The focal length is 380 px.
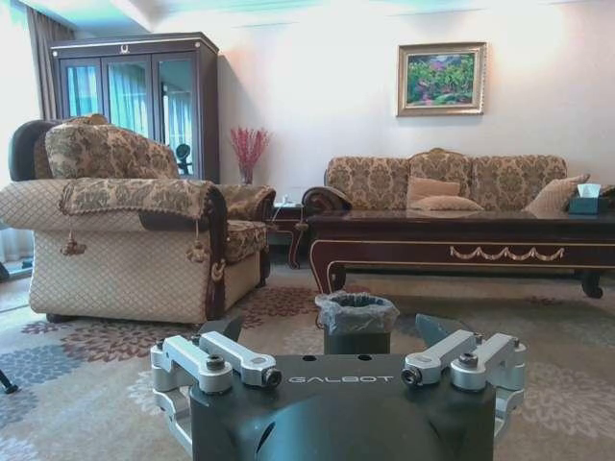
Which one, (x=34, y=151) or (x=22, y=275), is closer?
(x=34, y=151)

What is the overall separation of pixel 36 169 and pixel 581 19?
13.914ft

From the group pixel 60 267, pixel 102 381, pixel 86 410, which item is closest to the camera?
pixel 86 410

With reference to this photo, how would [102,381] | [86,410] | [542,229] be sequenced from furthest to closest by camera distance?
[542,229] > [102,381] > [86,410]

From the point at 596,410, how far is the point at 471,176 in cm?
252.5

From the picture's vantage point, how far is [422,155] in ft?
11.168

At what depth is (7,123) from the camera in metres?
3.257

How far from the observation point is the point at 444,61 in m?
3.458

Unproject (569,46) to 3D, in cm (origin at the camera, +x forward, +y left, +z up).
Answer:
(330.6, -228.9, 166.8)

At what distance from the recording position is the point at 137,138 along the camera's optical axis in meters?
2.111

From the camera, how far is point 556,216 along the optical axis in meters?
1.686

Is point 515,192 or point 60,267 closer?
point 60,267

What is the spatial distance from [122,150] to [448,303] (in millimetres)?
1910

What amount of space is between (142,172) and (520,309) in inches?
83.91

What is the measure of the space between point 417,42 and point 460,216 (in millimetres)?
2496

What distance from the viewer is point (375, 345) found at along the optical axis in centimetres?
110.4

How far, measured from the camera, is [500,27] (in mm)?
3372

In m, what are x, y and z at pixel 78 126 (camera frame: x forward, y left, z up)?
(1.673, 1.028, 0.489)

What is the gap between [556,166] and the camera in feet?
10.260

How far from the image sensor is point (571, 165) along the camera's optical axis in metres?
3.365

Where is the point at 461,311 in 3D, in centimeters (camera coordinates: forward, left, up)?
(194.2, -78.4, -39.1)

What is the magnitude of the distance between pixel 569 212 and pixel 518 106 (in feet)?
6.228

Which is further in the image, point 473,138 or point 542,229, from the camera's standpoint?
point 473,138
